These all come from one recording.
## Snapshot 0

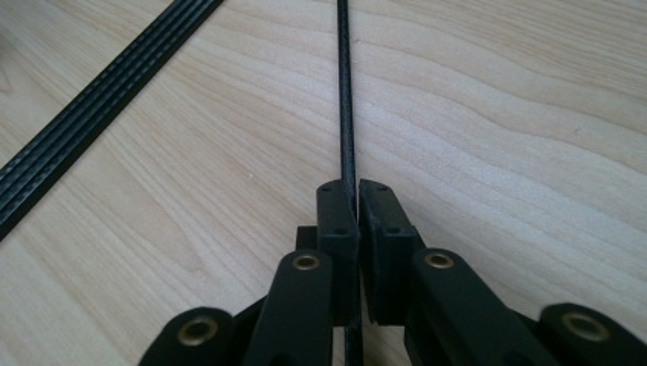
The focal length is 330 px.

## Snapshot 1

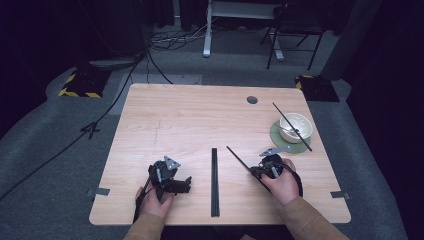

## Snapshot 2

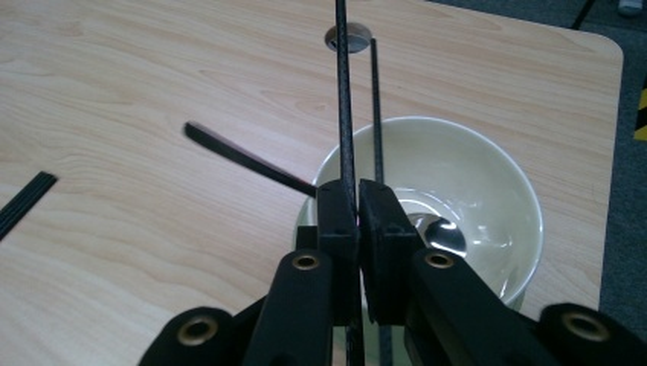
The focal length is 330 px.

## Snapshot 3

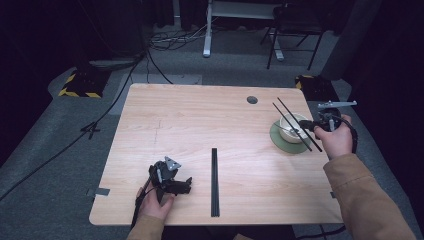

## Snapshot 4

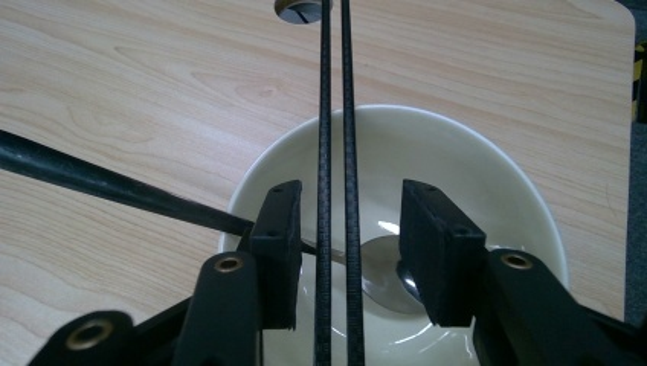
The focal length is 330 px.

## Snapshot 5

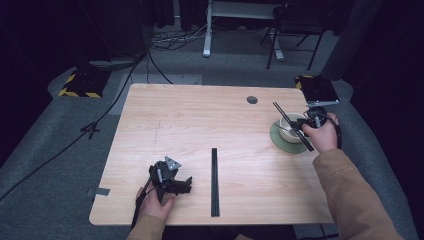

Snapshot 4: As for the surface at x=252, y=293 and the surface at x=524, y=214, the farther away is the surface at x=524, y=214.
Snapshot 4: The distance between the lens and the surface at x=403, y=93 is 23cm.
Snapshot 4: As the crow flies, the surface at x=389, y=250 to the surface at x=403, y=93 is 12cm.
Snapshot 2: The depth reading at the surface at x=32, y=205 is 28cm.
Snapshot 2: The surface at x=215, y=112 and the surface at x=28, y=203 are 17cm apart.
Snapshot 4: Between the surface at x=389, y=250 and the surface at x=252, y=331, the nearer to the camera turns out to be the surface at x=252, y=331.
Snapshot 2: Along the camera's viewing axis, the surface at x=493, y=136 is 27cm out.
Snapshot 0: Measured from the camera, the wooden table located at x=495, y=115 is 12cm away.
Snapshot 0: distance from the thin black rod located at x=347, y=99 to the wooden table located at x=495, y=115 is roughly 6cm
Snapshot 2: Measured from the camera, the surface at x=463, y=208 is 22cm away.
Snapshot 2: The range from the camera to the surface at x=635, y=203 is 89cm.
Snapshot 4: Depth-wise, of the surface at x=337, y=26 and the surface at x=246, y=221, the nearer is the surface at x=246, y=221.
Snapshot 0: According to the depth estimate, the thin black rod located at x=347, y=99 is 13cm from the camera.
